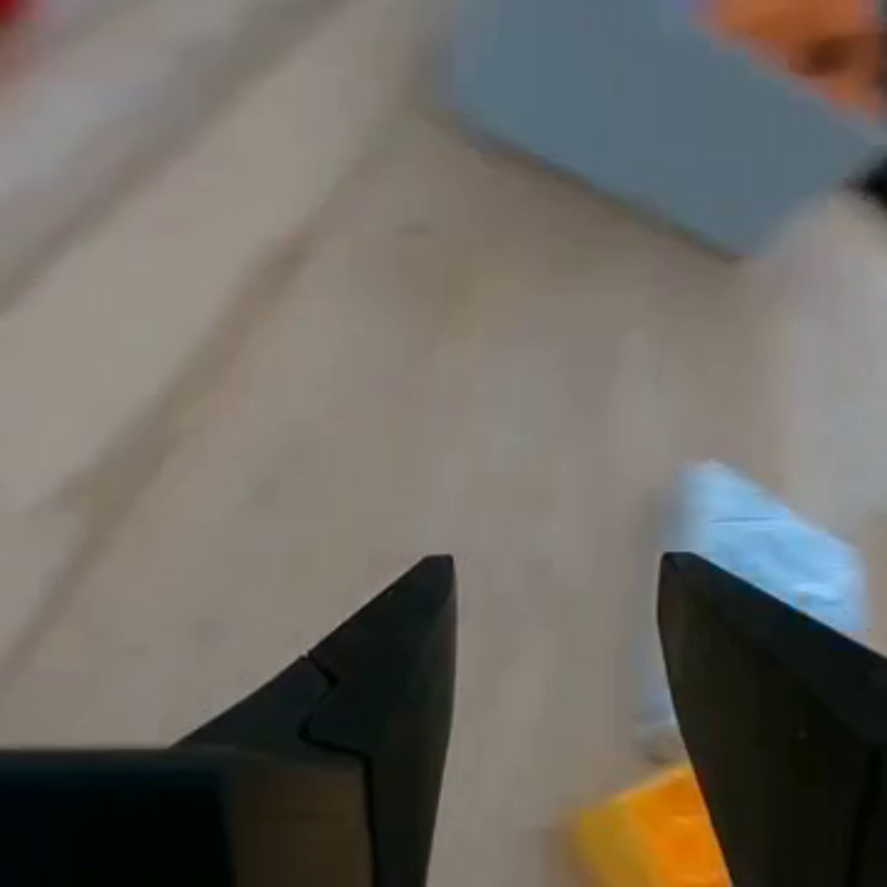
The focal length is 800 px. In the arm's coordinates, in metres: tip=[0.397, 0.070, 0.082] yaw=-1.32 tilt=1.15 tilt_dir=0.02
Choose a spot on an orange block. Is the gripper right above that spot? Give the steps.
Orange block: at (646, 836)
Where the gripper would land: (348, 772)
Offset right in the picture: about 0.057 m
Offset up in the picture: about -0.010 m
Picture right, in the arm's axes = (cos(yaw), sin(yaw)) = (cos(-1.32), sin(-1.32)) = (0.248, -0.969)
Picture up, in the arm's axes = (-sin(yaw), cos(yaw)) = (0.969, 0.248)
Move = offset right * picture right + offset up * picture up = 0.057 * (0.248, -0.969) + (-0.010) * (0.969, 0.248) = (0.004, -0.058) m
Goal = tip + move = (0.397, 0.070) + (0.004, -0.058) = (0.401, 0.012) m
Length of the move = sqrt(0.004^2 + (-0.058)^2) = 0.058 m
Lined up (within 0.02 m)? 0.058 >= 0.02, so no
